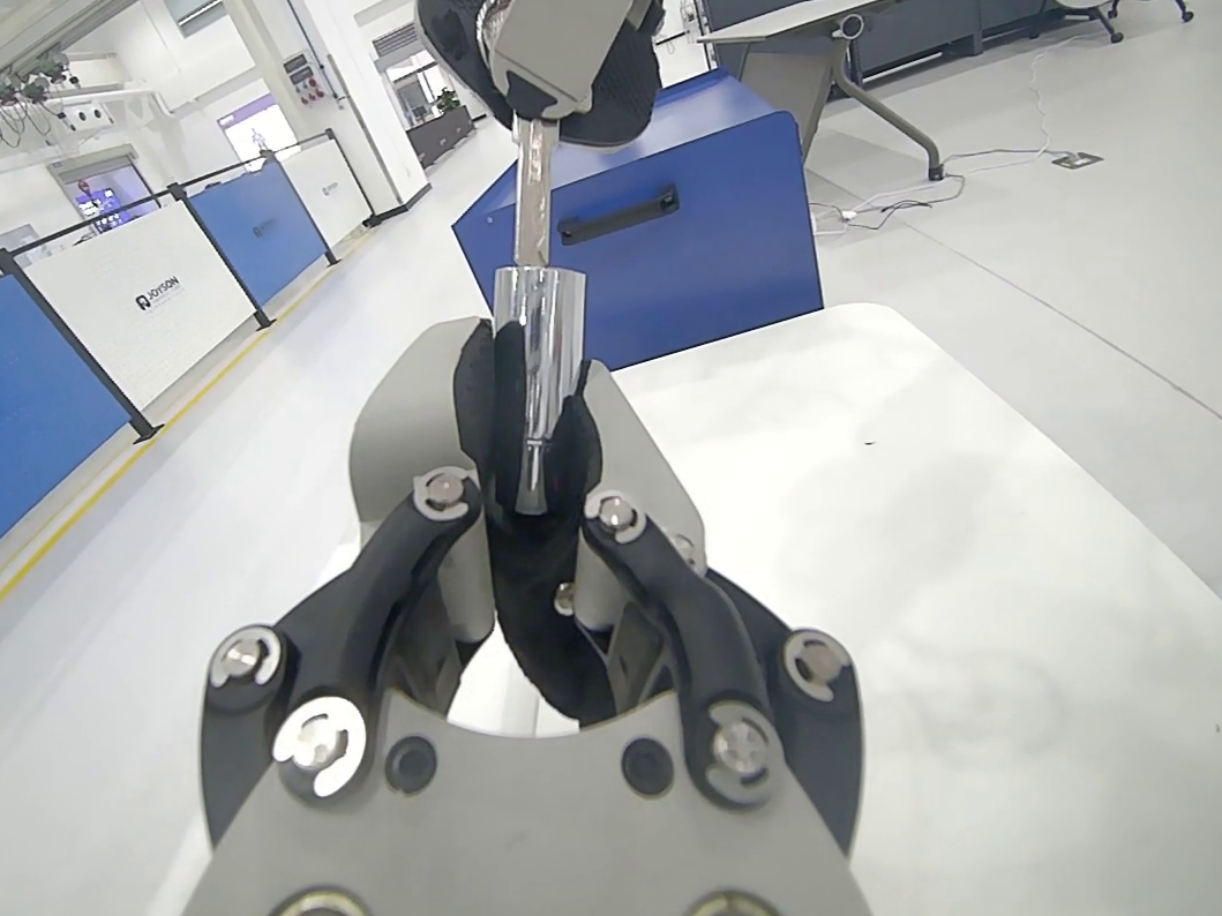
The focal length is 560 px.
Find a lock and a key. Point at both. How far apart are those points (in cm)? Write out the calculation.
Lock: at (535, 358), depth: about 11.6 cm
Key: at (531, 192), depth: about 12.1 cm
Offset across the image: about 3.7 cm
Depth offset = 12.1 - 11.6 = 0.5 cm
Straight-line distance = sqrt(offset across the image^2 + depth offset^2) = sqrt(3.7^2 + 0.5^2) = 3.7 cm
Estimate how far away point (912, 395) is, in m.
0.457
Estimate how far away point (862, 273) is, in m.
1.821
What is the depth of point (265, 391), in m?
3.030
